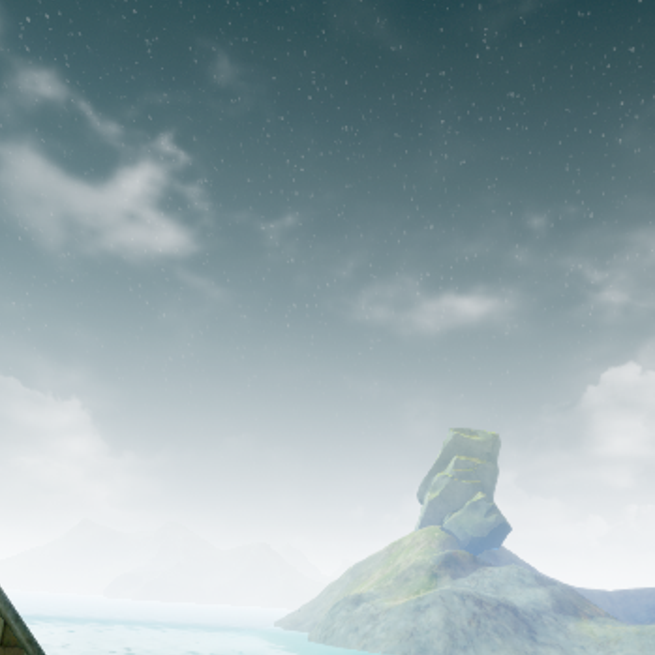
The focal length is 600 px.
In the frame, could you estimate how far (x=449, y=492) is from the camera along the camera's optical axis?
73497 mm

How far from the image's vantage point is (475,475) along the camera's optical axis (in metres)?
74.5

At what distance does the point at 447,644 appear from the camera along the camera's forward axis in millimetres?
38687

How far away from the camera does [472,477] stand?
74.2 metres

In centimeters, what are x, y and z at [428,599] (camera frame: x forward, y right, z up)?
(4270, 728, -2014)

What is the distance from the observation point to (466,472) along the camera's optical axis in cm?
7446

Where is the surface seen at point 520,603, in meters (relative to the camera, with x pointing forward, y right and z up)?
(44.60, 14.47, -21.14)

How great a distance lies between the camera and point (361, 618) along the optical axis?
144 ft

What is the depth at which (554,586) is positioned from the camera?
158 ft

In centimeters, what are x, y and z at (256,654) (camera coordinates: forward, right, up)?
(5880, -754, -3414)

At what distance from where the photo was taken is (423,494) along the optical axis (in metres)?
76.8

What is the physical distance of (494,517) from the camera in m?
68.0
